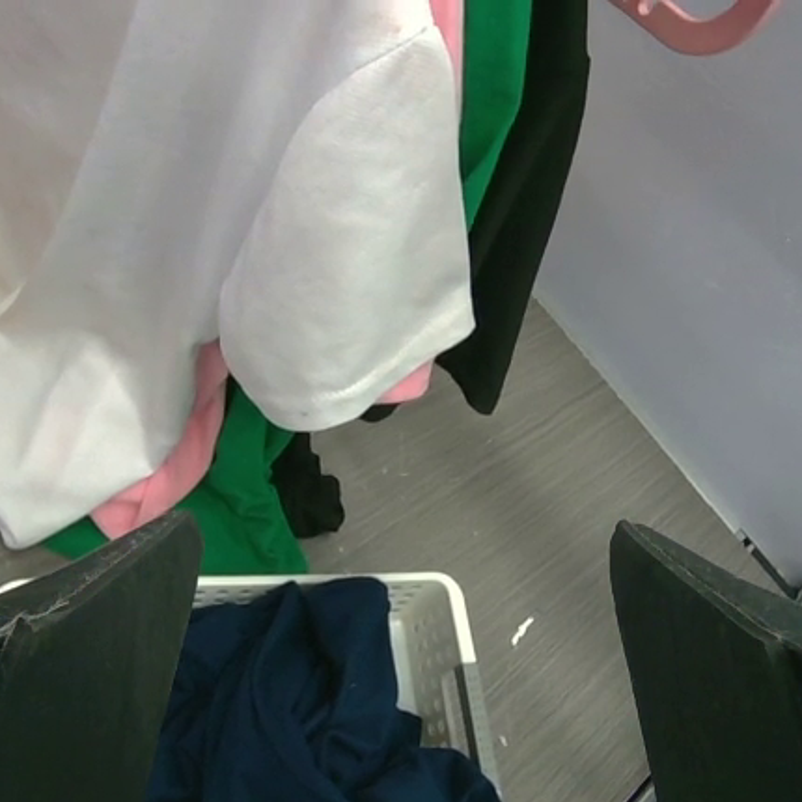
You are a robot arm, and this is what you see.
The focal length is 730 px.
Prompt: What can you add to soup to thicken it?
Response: Cornflour mixed with cold water

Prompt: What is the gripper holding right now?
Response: The gripper isn't holding anything.

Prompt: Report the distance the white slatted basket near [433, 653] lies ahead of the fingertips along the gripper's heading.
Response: 141 mm

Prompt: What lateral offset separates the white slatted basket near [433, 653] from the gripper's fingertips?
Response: right: 15 mm

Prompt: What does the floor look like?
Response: Grey with a wood-grain look

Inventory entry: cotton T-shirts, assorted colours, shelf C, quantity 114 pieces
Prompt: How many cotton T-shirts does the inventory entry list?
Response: The entry lists 114 pieces.

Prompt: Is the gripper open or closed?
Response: Open

